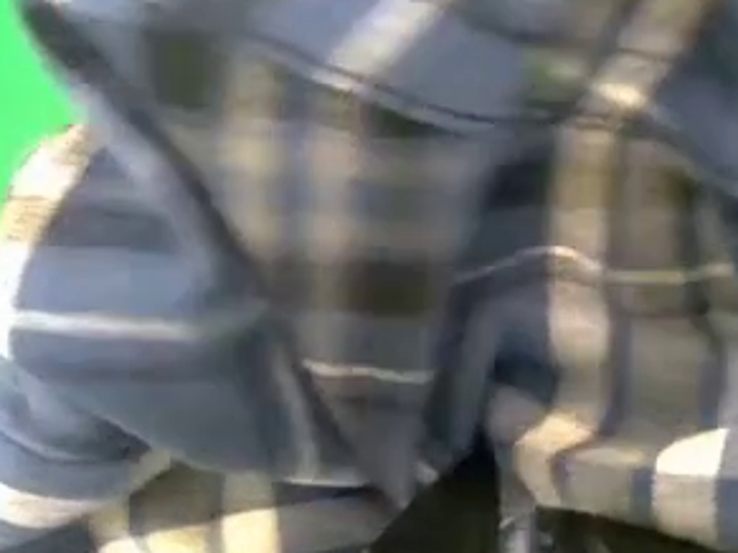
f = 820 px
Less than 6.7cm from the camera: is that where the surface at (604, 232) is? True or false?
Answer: False.
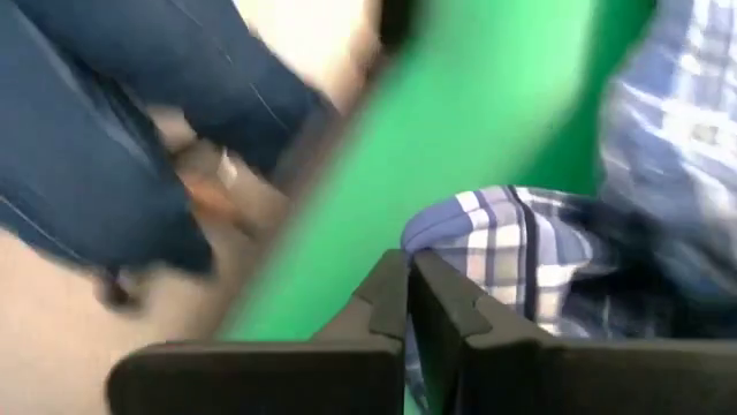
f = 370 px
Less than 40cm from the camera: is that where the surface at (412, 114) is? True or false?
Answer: True.
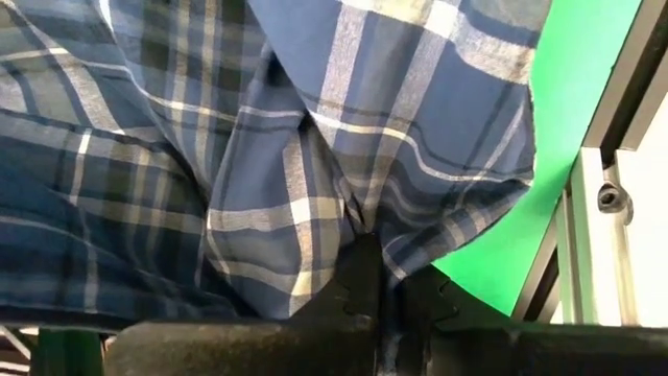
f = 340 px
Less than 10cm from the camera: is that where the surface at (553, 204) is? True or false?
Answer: False.
